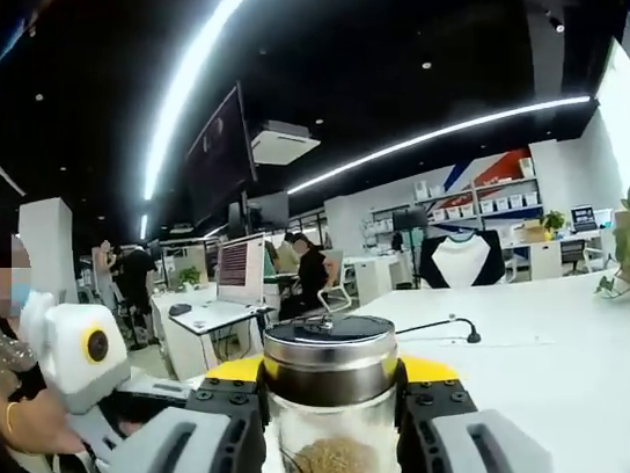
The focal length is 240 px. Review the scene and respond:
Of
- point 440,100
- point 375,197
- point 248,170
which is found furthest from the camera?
point 375,197

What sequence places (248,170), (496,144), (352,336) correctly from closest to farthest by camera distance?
1. (352,336)
2. (248,170)
3. (496,144)

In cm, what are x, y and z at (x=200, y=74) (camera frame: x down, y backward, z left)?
(-162.2, -184.6, 116.3)

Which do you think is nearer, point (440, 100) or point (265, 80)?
point (265, 80)

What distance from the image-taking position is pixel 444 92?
2550mm

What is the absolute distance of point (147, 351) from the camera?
98.10 inches

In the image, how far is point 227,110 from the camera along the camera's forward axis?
700 mm

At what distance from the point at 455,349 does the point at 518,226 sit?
2.795 m

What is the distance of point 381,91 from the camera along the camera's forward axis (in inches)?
102.51

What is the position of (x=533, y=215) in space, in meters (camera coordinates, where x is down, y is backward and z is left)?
(-0.474, -3.165, -4.032)

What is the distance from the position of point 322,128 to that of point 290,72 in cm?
134.7

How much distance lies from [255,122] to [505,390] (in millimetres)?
3407

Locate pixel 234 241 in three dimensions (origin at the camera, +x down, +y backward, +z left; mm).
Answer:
(18, -933, 320)

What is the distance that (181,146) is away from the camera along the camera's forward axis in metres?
2.999

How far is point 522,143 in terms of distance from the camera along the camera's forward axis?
3326mm

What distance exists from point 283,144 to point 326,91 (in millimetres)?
963

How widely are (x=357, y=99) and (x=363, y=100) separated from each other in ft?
0.282

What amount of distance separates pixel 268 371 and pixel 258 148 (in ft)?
11.234

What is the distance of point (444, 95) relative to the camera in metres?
2.627

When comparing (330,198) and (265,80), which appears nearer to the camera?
(265,80)

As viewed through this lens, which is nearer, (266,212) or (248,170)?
(248,170)

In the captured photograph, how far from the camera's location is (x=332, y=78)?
232.0 centimetres

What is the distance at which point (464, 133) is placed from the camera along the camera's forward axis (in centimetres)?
392.6
